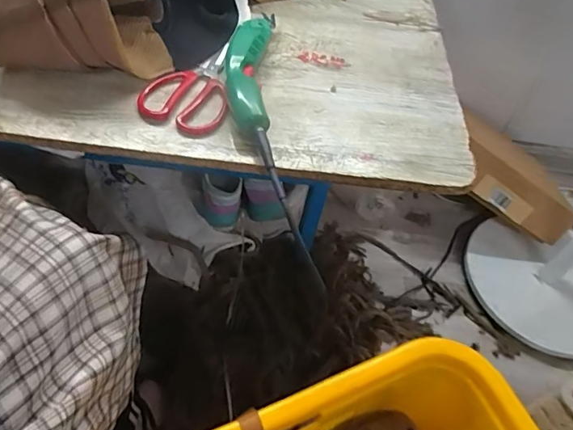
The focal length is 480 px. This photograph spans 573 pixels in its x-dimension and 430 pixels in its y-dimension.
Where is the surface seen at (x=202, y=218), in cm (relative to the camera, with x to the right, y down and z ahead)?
(-17.0, 0.5, 95.8)

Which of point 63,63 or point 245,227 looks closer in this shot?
point 63,63

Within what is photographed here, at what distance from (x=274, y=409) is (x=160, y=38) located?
0.476 metres

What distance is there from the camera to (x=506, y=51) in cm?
132.1

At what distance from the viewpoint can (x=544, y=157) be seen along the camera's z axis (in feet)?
4.452

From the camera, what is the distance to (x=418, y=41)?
0.724 m

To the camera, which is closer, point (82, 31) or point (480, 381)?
point (82, 31)

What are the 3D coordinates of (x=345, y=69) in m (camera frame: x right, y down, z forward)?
(0.083, -0.206, 0.663)

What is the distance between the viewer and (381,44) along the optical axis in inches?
28.10

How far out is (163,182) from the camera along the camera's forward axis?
37.45 inches

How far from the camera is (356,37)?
0.717 m

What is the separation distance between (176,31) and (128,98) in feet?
0.391

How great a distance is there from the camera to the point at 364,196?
1.089 m

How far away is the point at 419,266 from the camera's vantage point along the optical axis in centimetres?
113.0

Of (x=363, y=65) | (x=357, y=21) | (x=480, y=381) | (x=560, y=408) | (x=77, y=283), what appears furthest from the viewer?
(x=560, y=408)

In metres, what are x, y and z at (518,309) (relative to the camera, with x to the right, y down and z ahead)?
(0.489, 0.195, 1.062)

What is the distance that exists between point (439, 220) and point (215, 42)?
0.771 m

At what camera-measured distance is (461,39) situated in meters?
1.346

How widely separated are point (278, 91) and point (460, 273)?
0.725 metres

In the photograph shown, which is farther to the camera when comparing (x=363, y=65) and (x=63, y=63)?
(x=363, y=65)

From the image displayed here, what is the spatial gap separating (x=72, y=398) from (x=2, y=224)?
0.640 ft

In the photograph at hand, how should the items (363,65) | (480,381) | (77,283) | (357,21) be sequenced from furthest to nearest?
1. (357,21)
2. (363,65)
3. (480,381)
4. (77,283)

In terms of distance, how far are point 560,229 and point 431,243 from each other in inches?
10.66
